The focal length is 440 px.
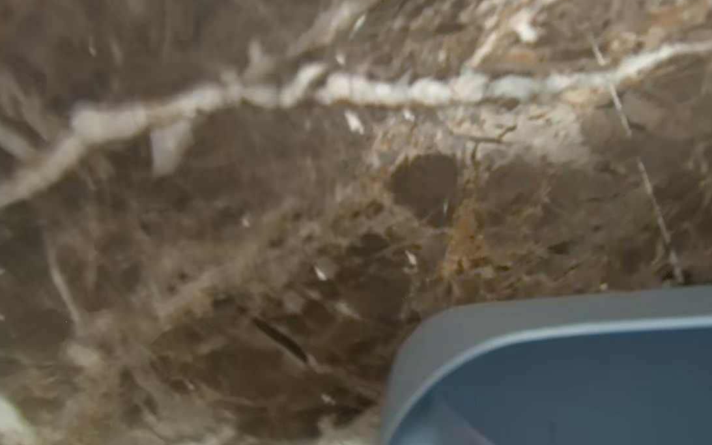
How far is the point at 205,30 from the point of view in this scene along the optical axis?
10.0 cm

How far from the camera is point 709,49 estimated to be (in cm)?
10.1

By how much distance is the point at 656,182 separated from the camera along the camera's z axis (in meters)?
0.103

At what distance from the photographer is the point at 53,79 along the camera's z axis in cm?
10.0

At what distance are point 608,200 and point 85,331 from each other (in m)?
0.128

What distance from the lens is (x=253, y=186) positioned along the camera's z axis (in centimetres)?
10.3

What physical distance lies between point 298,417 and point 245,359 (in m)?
0.019

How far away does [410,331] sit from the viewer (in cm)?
10.6

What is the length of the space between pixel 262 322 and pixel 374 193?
3.9 centimetres

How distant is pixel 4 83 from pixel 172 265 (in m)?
0.050

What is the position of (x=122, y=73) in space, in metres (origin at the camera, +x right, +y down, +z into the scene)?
(-0.051, -0.030, 0.100)

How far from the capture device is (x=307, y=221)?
0.103 metres

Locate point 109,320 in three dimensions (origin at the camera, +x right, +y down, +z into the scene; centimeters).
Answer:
(-5.8, 2.2, 10.5)

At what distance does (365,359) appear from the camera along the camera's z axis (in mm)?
106

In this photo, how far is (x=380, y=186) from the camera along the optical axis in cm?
10.3

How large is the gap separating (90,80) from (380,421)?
0.099m

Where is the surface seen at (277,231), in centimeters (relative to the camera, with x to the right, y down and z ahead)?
(-1.8, 0.2, 10.3)

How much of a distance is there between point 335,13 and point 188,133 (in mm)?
41
